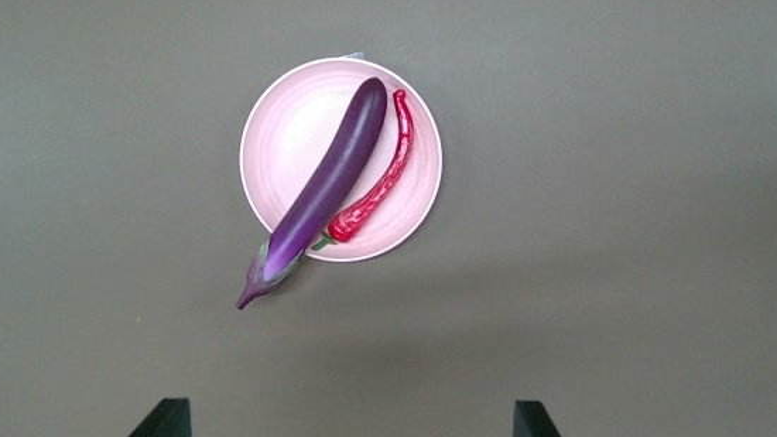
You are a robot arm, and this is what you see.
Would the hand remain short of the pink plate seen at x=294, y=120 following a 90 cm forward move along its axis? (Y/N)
N.
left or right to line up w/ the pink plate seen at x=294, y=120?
Left.
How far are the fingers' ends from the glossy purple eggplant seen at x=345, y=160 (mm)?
364 mm.
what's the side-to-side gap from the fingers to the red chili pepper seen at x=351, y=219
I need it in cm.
2.7 cm to the left.
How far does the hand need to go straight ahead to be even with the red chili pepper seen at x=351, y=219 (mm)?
377 mm.
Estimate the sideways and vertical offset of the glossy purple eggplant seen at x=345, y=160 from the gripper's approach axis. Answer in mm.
31 mm to the left, then 73 mm up.
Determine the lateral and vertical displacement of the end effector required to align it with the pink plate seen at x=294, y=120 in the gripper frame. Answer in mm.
85 mm to the left, then 113 mm up.
